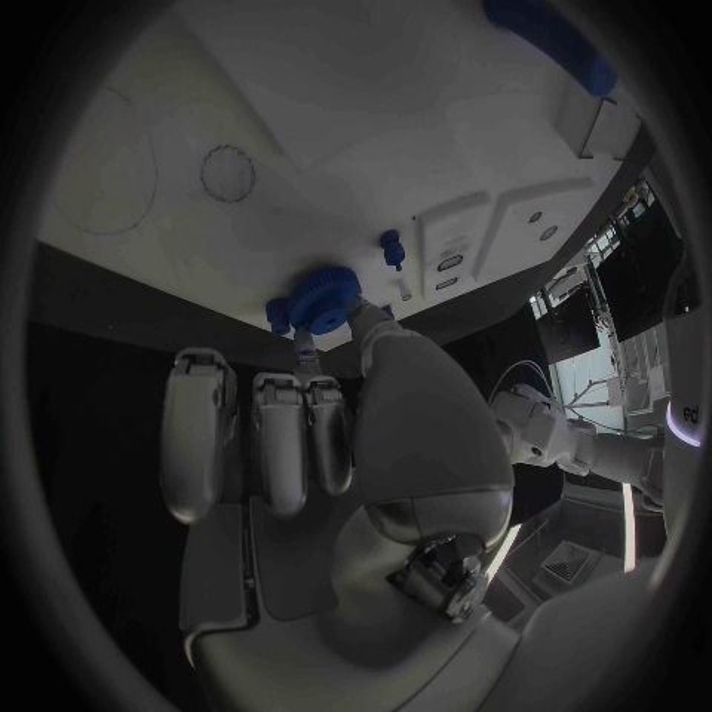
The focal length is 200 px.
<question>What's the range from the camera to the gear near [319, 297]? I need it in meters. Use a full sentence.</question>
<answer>The distance from the camera to the gear near [319, 297] is 0.142 meters.</answer>
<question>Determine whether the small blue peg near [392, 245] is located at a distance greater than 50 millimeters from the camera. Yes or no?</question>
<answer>yes</answer>
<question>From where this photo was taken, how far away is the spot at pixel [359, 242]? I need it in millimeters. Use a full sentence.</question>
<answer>The distance between the lens and the spot at pixel [359, 242] is 125 millimeters.</answer>
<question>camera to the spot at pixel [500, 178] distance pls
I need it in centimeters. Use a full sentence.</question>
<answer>The camera sees the spot at pixel [500, 178] at a depth of 8.7 centimeters.</answer>
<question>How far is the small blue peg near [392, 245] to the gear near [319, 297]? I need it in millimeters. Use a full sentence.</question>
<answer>The Euclidean distance from the small blue peg near [392, 245] to the gear near [319, 297] measures 59 millimeters.</answer>
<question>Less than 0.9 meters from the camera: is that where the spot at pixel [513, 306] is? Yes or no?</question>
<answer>yes</answer>
